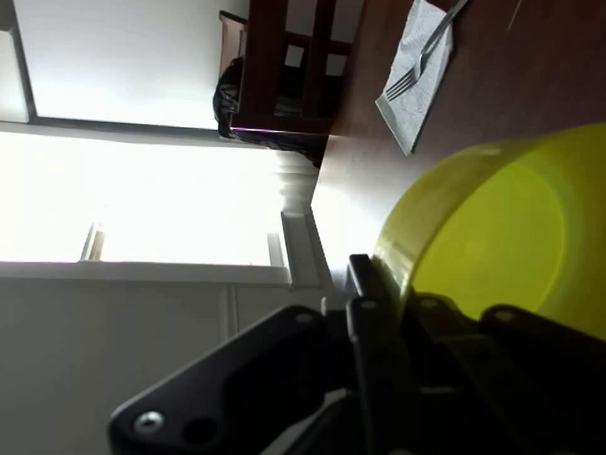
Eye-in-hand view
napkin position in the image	[418, 103]
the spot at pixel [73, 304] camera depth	1.53 metres.
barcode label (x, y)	Not in the image.
